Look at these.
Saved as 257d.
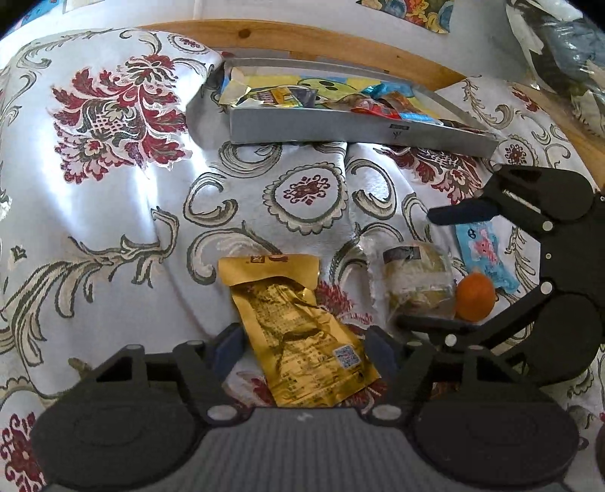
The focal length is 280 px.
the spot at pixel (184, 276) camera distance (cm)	15.7
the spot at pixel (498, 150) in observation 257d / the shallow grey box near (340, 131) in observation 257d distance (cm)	28.3
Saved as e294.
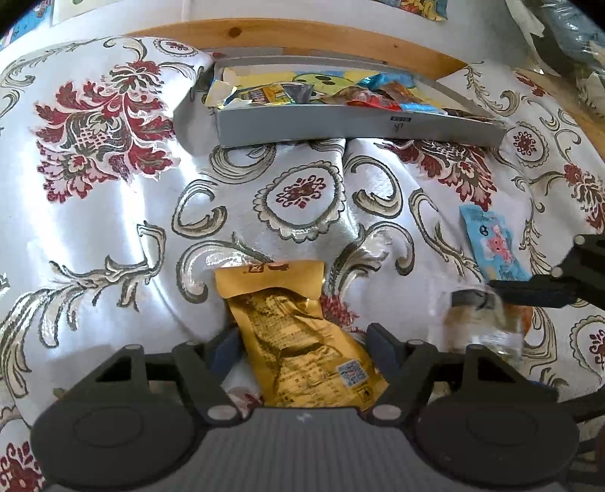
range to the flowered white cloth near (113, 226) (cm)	14.8
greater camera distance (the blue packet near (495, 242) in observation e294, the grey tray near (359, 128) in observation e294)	grey tray
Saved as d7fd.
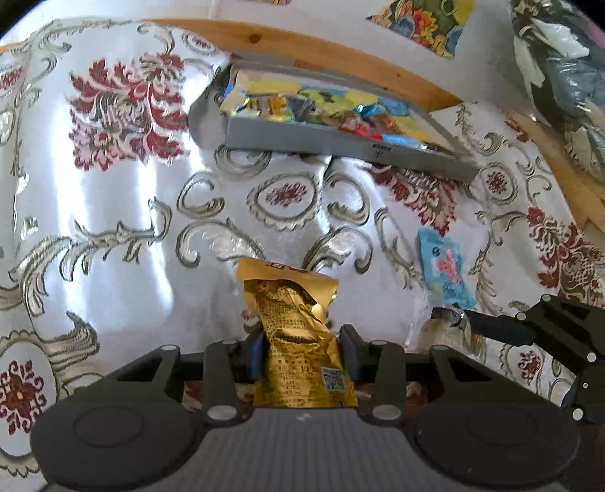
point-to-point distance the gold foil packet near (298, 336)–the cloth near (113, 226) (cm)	14.5
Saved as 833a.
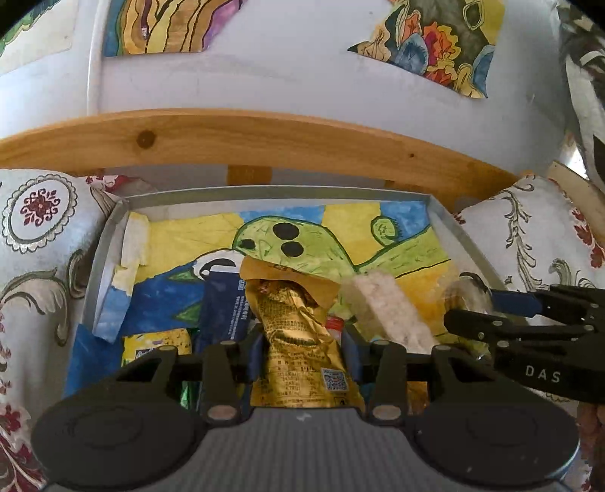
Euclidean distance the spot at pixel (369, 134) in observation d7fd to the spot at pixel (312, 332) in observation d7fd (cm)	22.4
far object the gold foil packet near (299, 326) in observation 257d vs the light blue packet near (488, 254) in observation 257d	light blue packet
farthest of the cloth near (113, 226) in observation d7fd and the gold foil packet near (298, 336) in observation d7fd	cloth
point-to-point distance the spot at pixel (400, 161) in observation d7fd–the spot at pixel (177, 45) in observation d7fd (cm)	32.6
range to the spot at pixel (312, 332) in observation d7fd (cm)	13.7
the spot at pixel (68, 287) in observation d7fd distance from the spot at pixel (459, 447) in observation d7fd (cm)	17.5
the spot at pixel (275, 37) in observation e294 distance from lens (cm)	34.7
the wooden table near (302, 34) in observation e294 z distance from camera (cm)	35.1
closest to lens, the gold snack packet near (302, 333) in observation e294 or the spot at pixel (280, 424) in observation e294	spot at pixel (280, 424) in observation e294
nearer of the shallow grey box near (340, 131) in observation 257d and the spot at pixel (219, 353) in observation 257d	spot at pixel (219, 353) in observation 257d
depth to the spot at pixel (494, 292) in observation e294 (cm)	13.2
